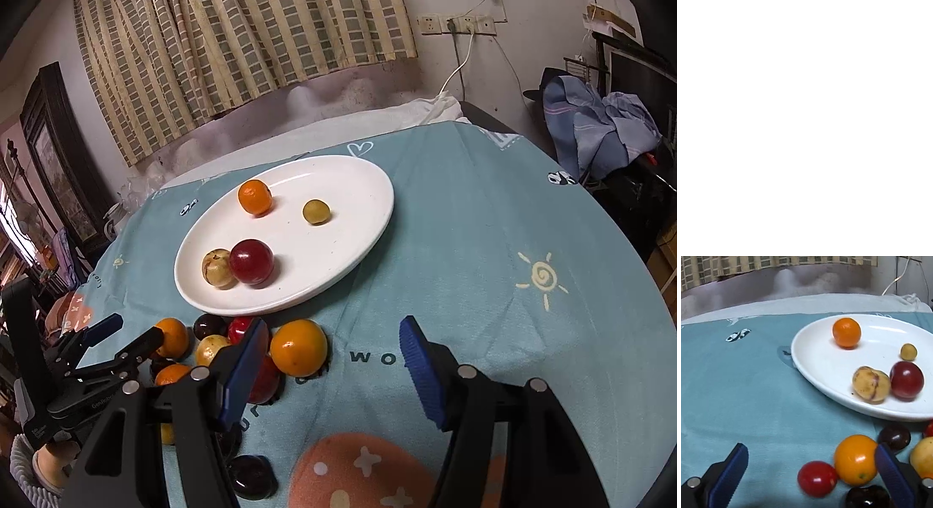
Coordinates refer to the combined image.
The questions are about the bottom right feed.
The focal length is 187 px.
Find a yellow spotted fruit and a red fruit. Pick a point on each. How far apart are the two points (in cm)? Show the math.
Yellow spotted fruit: pixel (870, 383), depth ~ 17.4 cm
Red fruit: pixel (906, 380), depth ~ 17.4 cm
Gap across the image ~ 4.1 cm
Depth gap = 17.4 - 17.4 = 0.0 cm
Total distance = sqrt(gap across the image**2 + depth gap**2) = sqrt(4.1**2 + 0.0**2) = 4.1 cm
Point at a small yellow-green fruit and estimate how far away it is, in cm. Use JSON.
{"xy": [908, 351], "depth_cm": 24.2}
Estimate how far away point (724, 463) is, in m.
0.08
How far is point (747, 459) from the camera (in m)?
0.11
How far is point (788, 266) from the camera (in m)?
0.81
